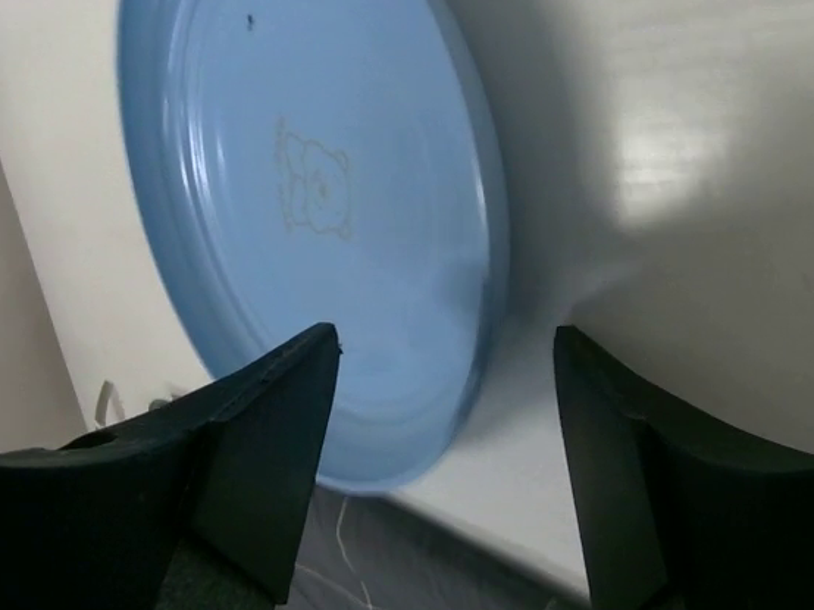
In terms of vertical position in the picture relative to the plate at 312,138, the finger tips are further down.
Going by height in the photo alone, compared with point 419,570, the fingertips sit higher.
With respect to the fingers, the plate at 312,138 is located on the left.
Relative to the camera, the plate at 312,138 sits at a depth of 19.2 centimetres.
